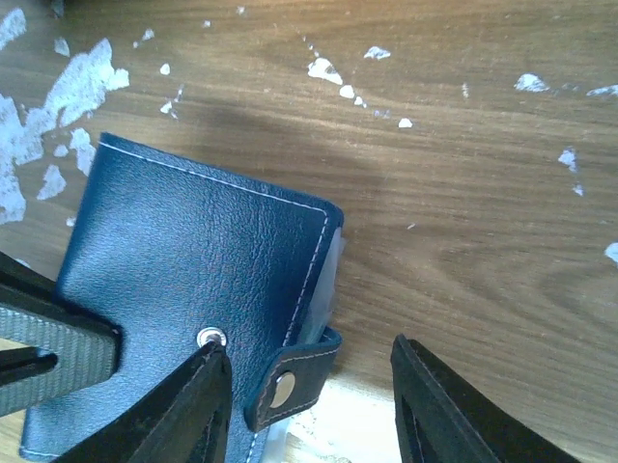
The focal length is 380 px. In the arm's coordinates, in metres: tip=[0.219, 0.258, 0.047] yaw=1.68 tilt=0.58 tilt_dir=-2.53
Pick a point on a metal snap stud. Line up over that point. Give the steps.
Metal snap stud: at (286, 381)
Where the gripper would land: (327, 348)
Gap right in the image ≈ -0.009 m
Gap up in the image ≈ -0.006 m
Image right, in the arm's axes = (cos(yaw), sin(yaw)) = (cos(1.68), sin(1.68)) = (-0.109, 0.994)
Image up, in the arm's axes = (-sin(yaw), cos(yaw)) = (-0.994, -0.109)
Move = gap right × image right + gap up × image up = -0.009 × (-0.109, 0.994) + (-0.006) × (-0.994, -0.109) = (0.007, -0.008) m
New position = tip + move = (0.219, 0.258) + (0.007, -0.008) = (0.226, 0.250) m
Length of the move = √(0.007² + (-0.008)²) = 0.011 m
Lined up before moving (within 0.02 m)? 0.011 < 0.02, so yes
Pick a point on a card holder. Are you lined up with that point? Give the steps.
Card holder: at (185, 246)
Where the gripper would land: (327, 348)
Gap right in the image ≈ -0.038 m
Gap up in the image ≈ 0.029 m
Image right, in the arm's axes = (cos(yaw), sin(yaw)) = (cos(1.68), sin(1.68)) = (-0.109, 0.994)
Image up, in the arm's axes = (-sin(yaw), cos(yaw)) = (-0.994, -0.109)
Move = gap right × image right + gap up × image up = -0.038 × (-0.109, 0.994) + 0.029 × (-0.994, -0.109) = (-0.025, -0.041) m
New position = tip + move = (0.219, 0.258) + (-0.025, -0.041) = (0.194, 0.217) m
Length of the move = √((-0.025)² + (-0.041)²) = 0.048 m
Lined up (within 0.02 m)? 0.048 ≥ 0.02, so no
